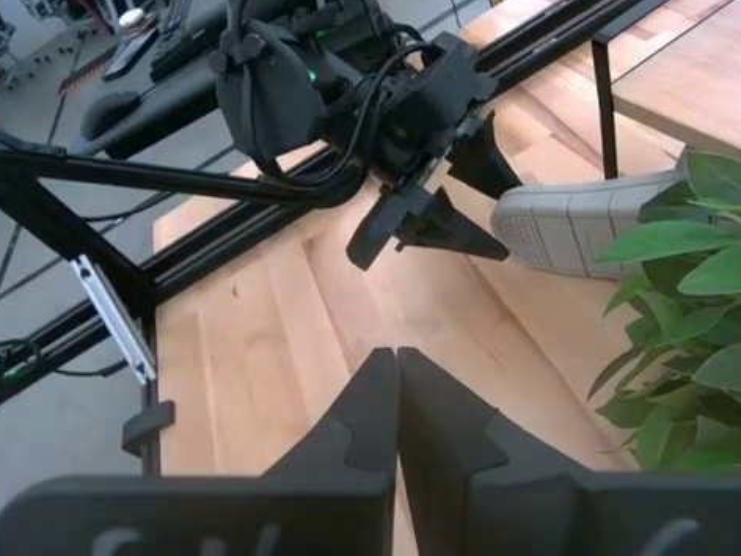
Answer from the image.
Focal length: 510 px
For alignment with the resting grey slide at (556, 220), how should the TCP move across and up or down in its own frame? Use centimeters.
Right by 12.8 centimeters, down by 2.9 centimeters.
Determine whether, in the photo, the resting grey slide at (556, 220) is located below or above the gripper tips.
Above.
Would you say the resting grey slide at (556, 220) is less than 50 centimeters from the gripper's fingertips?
Yes.
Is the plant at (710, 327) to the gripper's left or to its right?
Right.
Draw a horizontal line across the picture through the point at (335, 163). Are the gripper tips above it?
No.
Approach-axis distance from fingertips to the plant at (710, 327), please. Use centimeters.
About 6.5 centimeters.
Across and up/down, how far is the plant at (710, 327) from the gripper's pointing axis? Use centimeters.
Right by 11.6 centimeters, down by 2.3 centimeters.
